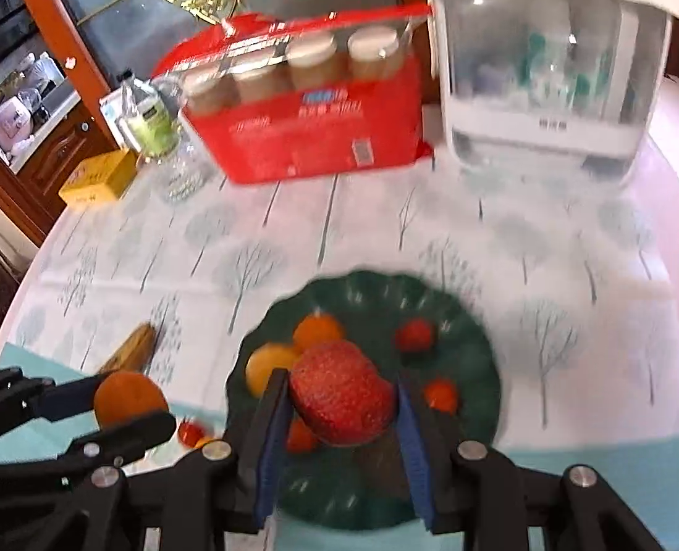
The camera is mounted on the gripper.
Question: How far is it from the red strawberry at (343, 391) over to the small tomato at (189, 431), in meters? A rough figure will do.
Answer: 0.29m

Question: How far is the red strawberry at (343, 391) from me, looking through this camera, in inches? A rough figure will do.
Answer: 4in

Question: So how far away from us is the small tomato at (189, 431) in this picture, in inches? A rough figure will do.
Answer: 13in

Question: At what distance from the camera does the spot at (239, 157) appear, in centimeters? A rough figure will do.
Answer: 48cm

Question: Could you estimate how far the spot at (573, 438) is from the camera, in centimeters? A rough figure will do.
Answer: 26cm

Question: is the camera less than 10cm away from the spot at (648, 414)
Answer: no

